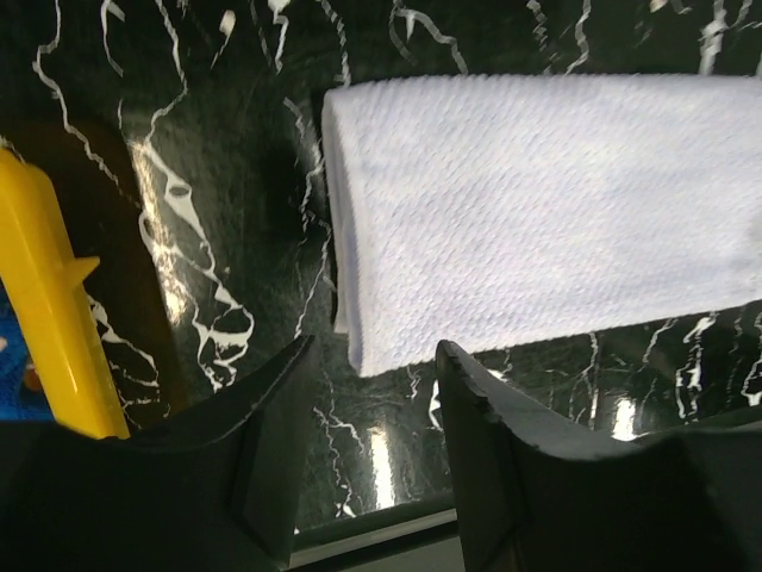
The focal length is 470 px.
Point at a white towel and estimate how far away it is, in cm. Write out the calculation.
Location: (512, 211)
Endpoints: (540, 77), (557, 336)
Size in pixels = √((557 − 540)² + (336 − 77)²) = 260 px
Physical size ≈ 12.3 cm
Depth = focal length × physical size ÷ size in pixels = 470 × 12.3 ÷ 260 = 22.2 cm
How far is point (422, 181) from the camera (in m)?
0.191
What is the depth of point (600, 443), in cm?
6.8
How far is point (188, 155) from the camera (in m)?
0.183
